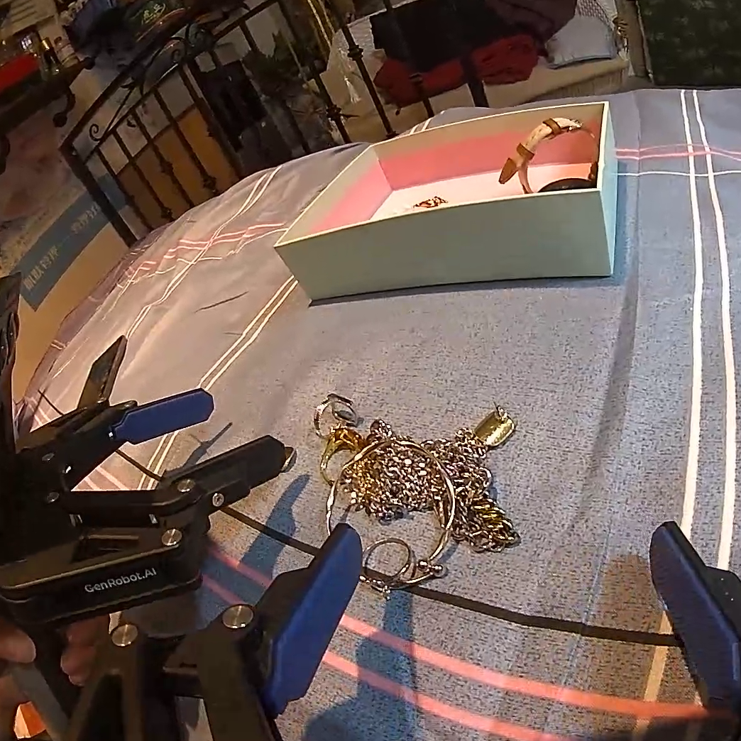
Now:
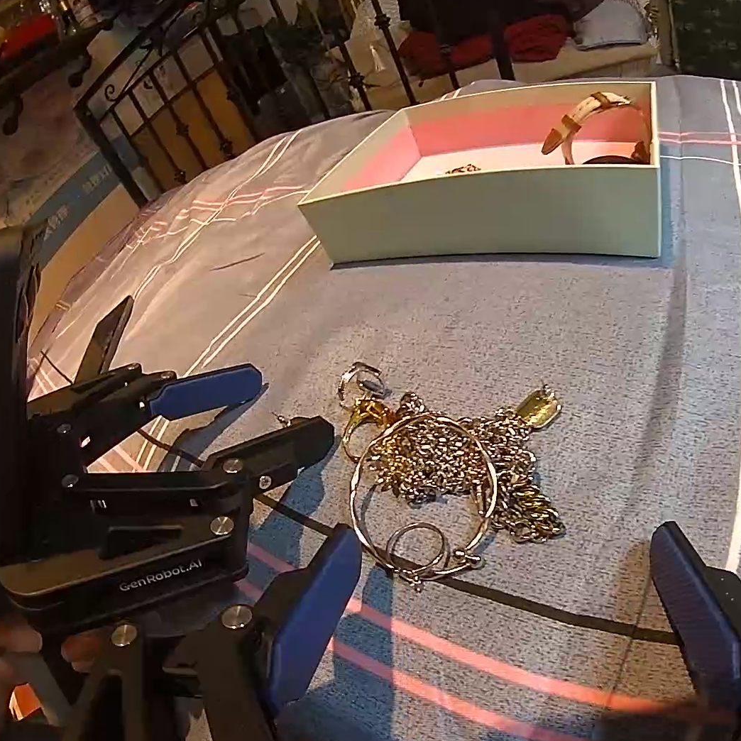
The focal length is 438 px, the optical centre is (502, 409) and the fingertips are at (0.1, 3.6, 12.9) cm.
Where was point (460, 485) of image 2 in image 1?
[424, 502]
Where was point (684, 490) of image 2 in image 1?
[632, 496]
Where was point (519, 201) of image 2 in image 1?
[479, 232]
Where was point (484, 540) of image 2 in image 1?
[446, 551]
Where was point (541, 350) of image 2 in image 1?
[498, 374]
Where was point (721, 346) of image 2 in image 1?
[670, 357]
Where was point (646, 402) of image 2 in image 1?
[596, 416]
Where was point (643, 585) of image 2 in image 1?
[593, 585]
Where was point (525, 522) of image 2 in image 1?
[483, 533]
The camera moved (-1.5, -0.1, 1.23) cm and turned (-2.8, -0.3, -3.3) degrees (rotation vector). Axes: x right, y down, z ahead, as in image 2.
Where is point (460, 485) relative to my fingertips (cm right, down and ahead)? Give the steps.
In image 1: (424, 502)
Lens distortion: small
With the camera's turn undone = (424, 502) rotated by (2.8, 0.3, 3.3) degrees = (422, 475)
Parallax in x = 422 - 460 = -38 px
Pixels from centre = 422 - 502 = -80 px
Depth = (focal length * move right - pixels from centre * move ahead) / parallax = (438 * (-1.5) - (-80) * 1.23) / (-38) = (-657 - (-98.4)) / (-38) = -558.6 / (-38) = 14.7 cm
Right of the camera = (x - centre x) * depth / focal length = (460 - 502) * 14.7 / 438 = -1.4 cm
Down from the camera = (y - centre y) * depth / focal length = (485 - 409) * 14.7 / 438 = 2.6 cm
Offset = (right, down, depth) - fingertips = (-1.4, 2.6, 14.7) - (0.1, 3.6, 12.9) = (-1.5, -1.0, 1.8) cm
Would closing now pinch that exact spot? no
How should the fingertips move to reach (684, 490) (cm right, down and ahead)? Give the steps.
In image 1: (632, 496)
Lens distortion: too large to triangulate
Depth: about 12.7 cm
Right of the camera: about 5.7 cm
Down from the camera: about 2.5 cm
Offset = (right, down, depth) - fingertips = (5.7, 2.5, 12.7) - (0.1, 3.6, 12.9) = (5.6, -1.1, -0.2) cm
Would closing now pinch that exact spot? no
